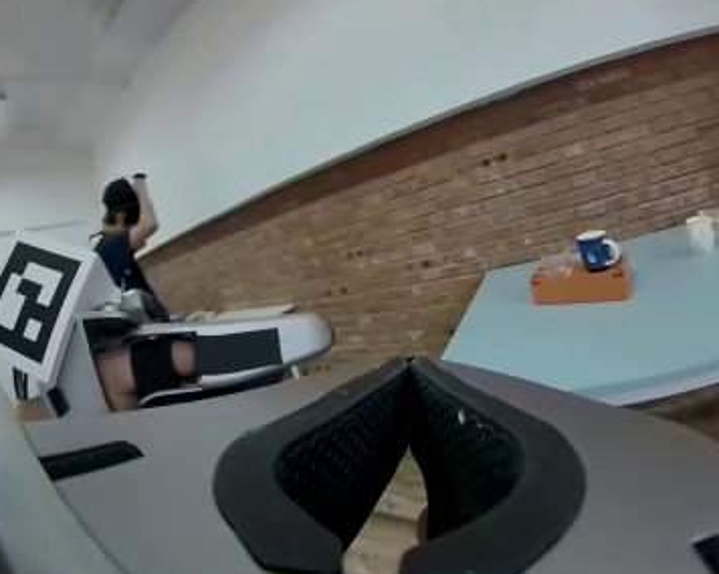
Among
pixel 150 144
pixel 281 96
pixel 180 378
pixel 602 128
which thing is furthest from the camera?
pixel 150 144

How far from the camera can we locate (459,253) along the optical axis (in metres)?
1.253

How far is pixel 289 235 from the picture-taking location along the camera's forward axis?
1769mm

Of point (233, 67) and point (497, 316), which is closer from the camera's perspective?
point (497, 316)

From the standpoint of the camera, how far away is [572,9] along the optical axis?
57.8cm

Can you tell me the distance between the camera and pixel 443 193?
119.8cm

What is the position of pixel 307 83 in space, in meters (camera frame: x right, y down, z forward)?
(-0.273, -0.931, 1.231)

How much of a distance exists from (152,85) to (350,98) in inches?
85.93

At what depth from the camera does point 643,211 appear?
79.9 cm

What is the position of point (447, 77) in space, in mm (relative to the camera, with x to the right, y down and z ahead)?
(306, -751, 902)

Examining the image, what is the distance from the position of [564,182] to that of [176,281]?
318.7 cm

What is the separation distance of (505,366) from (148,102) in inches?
125.58

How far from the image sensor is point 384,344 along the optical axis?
1645 millimetres

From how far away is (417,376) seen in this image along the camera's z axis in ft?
0.343

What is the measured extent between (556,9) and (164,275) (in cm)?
366.1

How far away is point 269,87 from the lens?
1.361 m

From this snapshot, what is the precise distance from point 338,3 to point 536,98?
98.8 cm

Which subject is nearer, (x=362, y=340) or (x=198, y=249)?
(x=362, y=340)

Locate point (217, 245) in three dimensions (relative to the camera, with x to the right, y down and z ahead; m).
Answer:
(-1.075, -0.277, 2.237)

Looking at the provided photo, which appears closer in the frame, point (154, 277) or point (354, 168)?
point (354, 168)

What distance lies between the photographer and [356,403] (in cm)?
8.9

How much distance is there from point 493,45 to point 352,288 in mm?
1293

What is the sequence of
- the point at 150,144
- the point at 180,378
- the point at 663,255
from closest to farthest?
1. the point at 180,378
2. the point at 663,255
3. the point at 150,144
